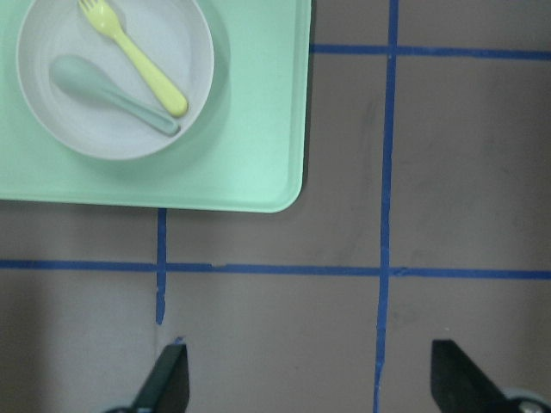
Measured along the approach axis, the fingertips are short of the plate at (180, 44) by 0.28m.
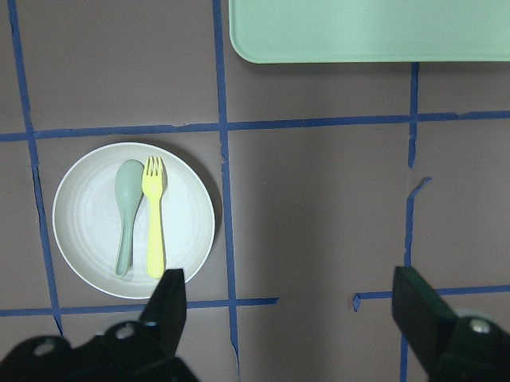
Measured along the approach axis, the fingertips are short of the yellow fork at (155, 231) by 0.31m.
